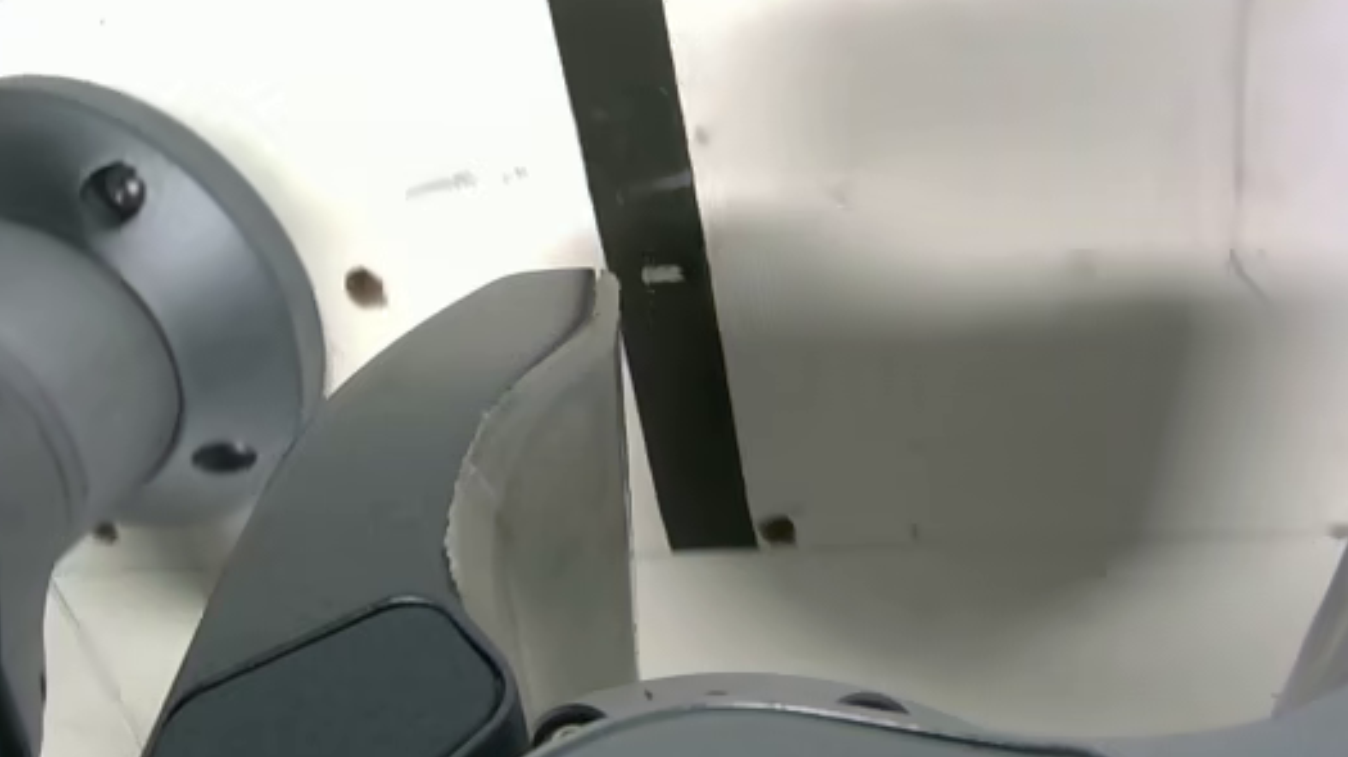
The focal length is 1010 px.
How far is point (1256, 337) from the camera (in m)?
0.182
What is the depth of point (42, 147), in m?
0.190
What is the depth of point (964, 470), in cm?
20.6
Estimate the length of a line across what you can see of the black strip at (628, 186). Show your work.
Actual span ≈ 1.9 cm
Endpoints: (591, 193), (693, 175)
Span in the image = √((693 - 591)² + (193 - 175)²) = 104 px
